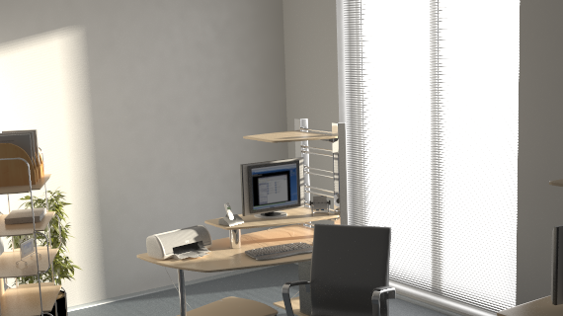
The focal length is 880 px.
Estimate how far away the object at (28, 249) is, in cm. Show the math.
Opposite edges: (23, 239), (23, 259)
Actual size ≈ 12.1 cm
Size in the image = 259 − 239 = 20 px
Depth = focal length × actual size / size in the image = 880 × 12.1 / 20 = 532.4 cm
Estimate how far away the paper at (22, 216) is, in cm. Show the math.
Opposite edges: (5, 217), (45, 214)
Actual size ≈ 25.2 cm
Size in the image = √((45 − 5)² + (217 − 214)²) = 40 px
Depth = focal length × actual size / size in the image = 880 × 25.2 / 40 = 554.4 cm
